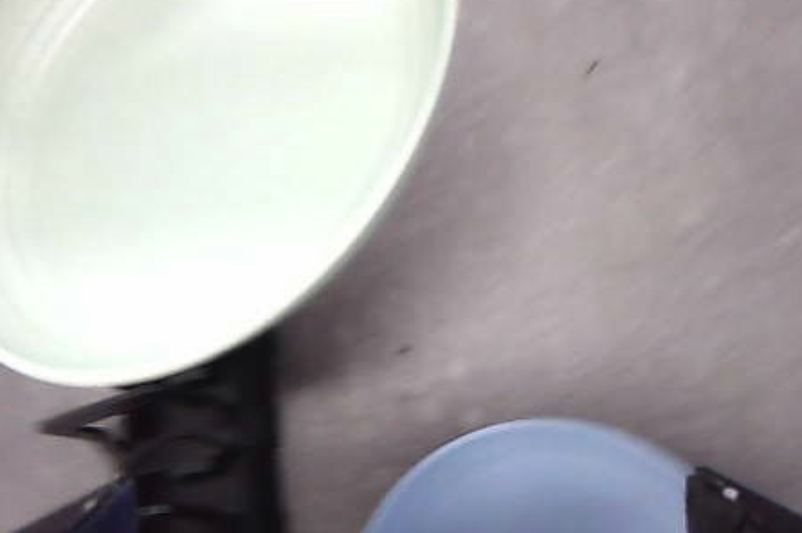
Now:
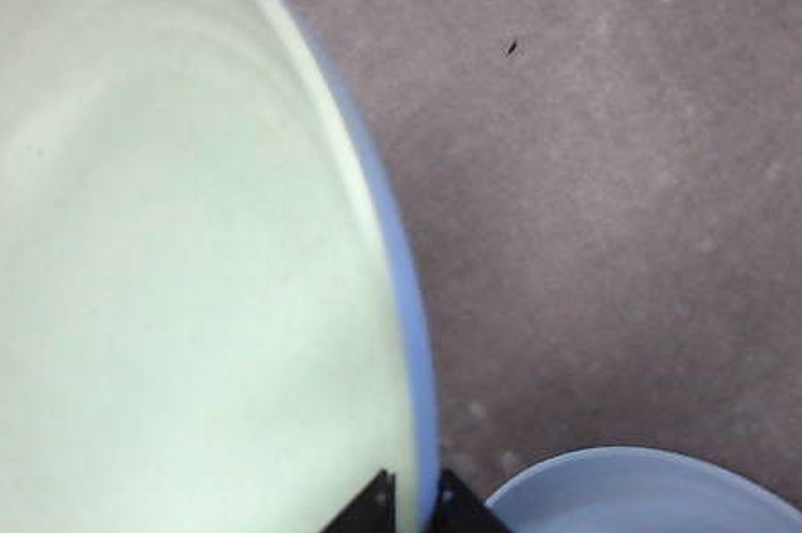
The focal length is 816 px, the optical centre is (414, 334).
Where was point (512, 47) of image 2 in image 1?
[592, 67]
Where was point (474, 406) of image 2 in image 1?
[454, 364]
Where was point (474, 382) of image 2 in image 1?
[458, 345]
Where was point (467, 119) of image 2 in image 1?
[530, 115]
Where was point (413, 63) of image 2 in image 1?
[496, 52]
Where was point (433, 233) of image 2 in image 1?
[463, 203]
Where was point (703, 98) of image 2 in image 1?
[747, 160]
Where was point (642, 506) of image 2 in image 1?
[583, 487]
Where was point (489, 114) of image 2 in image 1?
[552, 116]
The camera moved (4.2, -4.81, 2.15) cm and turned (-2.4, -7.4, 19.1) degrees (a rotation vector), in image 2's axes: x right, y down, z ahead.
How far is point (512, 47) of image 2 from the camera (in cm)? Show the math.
Match in image 1: (592, 67)
Lens distortion: small
With the camera's turn undone = (592, 67) rotated by (2.4, 7.4, -19.1) degrees = (599, -43)
Parallax in y = -43 - 47 = -90 px
Pixels from centre = -43 - 334 = -377 px
Depth = (focal length * move down - pixels from centre * move ahead) / parallax = (816 * (-4.81) - (-377) * 2.15) / (-90) = (-3924.96 - (-810.55)) / (-90) = -3114.41 / (-90) = 34.6 cm
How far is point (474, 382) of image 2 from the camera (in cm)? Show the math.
Match in image 1: (458, 345)
Lens distortion: small
With the camera's turn undone = (458, 345) rotated by (2.4, 7.4, -19.1) degrees = (559, 278)
Parallax in y = 278 - 382 = -104 px
Pixels from centre = 278 - 334 = -56 px
Depth = (focal length * move down - pixels from centre * move ahead) / parallax = (816 * (-4.81) - (-56) * 2.15) / (-104) = (-3924.96 - (-120.4)) / (-104) = -3804.56 / (-104) = 36.6 cm
